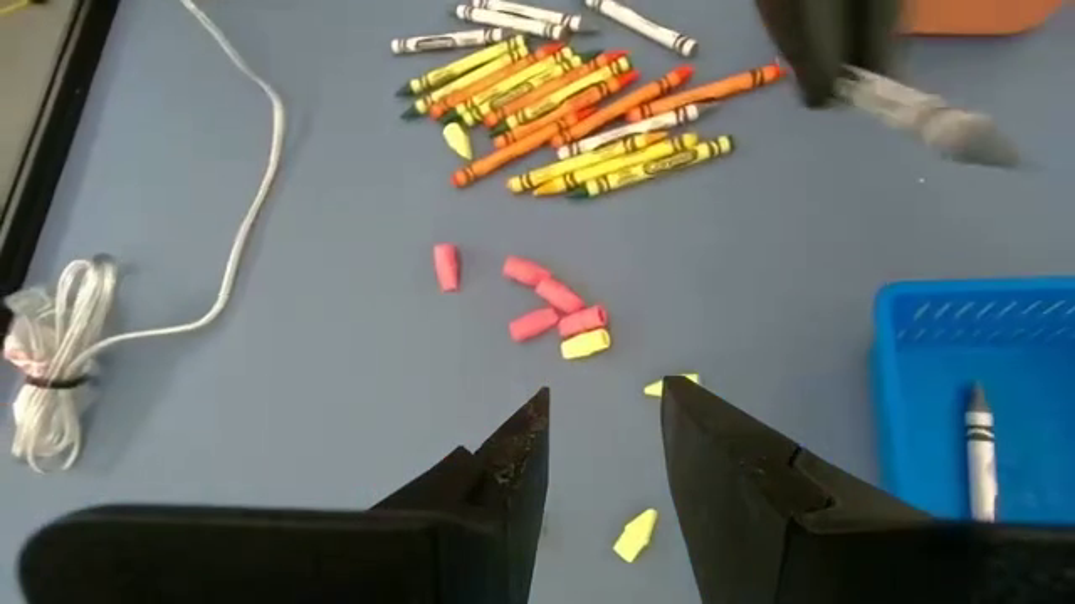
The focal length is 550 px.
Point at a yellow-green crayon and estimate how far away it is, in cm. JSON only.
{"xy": [711, 150], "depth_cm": 28.5}
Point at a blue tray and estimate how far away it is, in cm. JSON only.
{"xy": [968, 333], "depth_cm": 22.2}
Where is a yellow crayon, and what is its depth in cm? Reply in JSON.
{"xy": [674, 145], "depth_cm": 29.0}
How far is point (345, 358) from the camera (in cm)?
31.3
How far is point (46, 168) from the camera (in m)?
0.42
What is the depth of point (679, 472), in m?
0.09
